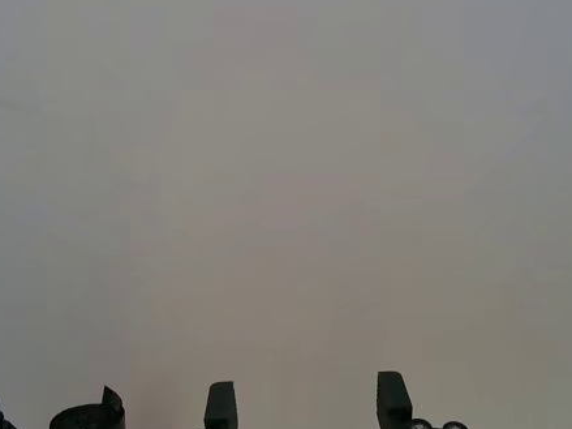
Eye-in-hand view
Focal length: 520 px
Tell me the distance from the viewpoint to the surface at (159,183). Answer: 42.3 centimeters.
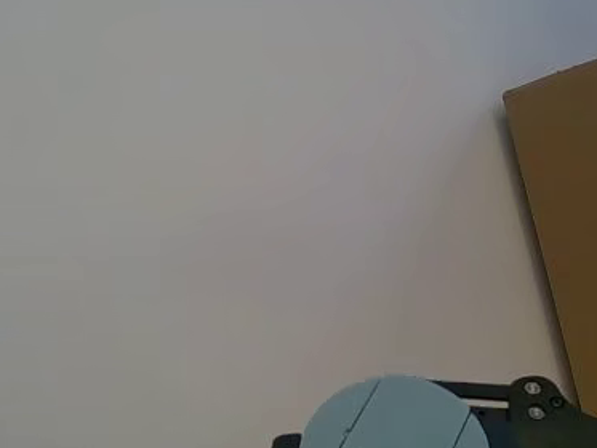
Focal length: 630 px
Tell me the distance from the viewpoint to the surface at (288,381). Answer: 58.7 centimeters.
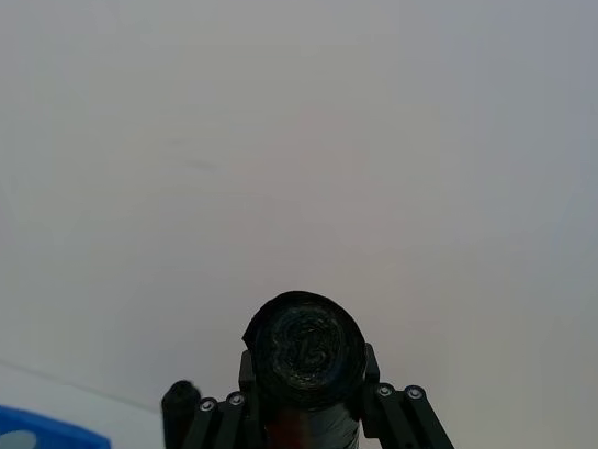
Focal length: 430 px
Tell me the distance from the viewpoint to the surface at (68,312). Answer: 60.1 centimeters.
